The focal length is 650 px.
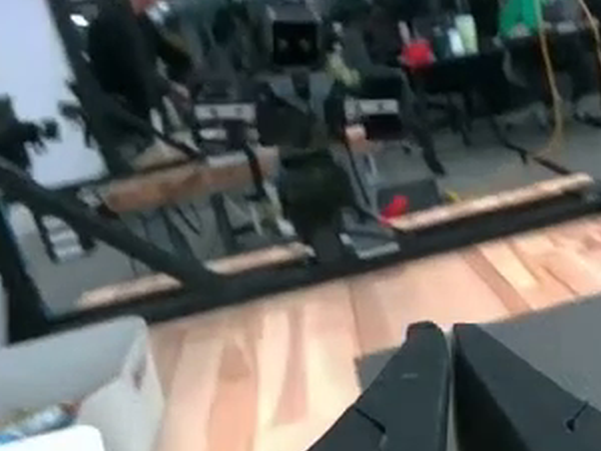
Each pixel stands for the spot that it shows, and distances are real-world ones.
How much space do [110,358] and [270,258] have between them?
1.107 feet

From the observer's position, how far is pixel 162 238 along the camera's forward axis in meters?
1.878

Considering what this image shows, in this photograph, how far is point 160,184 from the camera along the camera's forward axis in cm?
178.0

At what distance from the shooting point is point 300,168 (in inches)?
29.67

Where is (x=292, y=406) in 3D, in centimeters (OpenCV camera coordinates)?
(-0.5, 15.0, 54.3)

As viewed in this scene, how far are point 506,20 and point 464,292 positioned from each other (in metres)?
4.010

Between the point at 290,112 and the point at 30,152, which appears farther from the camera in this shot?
the point at 30,152

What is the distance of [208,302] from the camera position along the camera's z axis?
79.8cm

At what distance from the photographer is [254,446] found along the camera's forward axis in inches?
19.87

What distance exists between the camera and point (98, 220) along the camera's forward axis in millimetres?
771

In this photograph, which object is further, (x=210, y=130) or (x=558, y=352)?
(x=210, y=130)

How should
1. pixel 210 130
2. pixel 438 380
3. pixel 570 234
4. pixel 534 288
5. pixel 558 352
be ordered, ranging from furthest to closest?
pixel 570 234, pixel 534 288, pixel 210 130, pixel 558 352, pixel 438 380

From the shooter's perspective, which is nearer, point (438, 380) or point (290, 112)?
point (438, 380)

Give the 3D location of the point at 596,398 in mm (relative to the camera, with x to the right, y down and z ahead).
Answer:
(211, 124, 437)

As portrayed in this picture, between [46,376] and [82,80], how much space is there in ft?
6.357

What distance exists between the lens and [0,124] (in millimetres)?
1879

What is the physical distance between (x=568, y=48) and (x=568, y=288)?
4.438 meters

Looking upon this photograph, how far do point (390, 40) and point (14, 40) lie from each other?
2375mm

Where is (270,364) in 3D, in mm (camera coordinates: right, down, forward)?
(-26, 132, 625)

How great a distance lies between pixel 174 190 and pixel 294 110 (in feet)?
4.262

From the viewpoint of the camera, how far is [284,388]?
0.576 meters

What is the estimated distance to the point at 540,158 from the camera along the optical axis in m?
4.274

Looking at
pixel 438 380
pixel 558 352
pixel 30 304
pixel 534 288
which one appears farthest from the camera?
pixel 30 304
